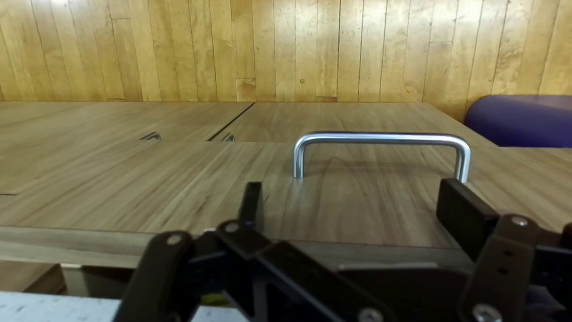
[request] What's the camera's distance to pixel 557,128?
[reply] Close to 52.2cm.
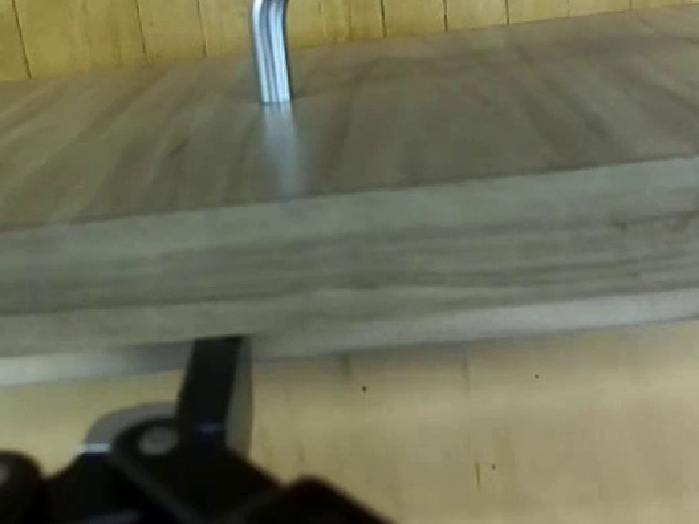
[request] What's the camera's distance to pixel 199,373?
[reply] Close to 13.2cm.
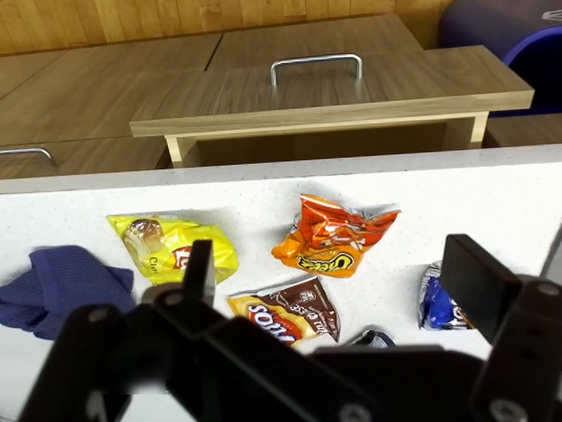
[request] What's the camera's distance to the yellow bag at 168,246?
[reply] Close to 47.2cm.
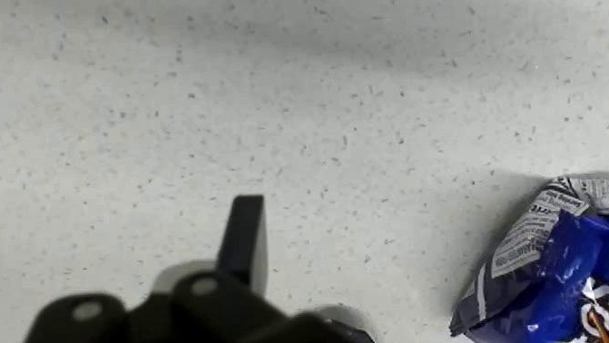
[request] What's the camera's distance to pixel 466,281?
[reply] Close to 34.1cm.
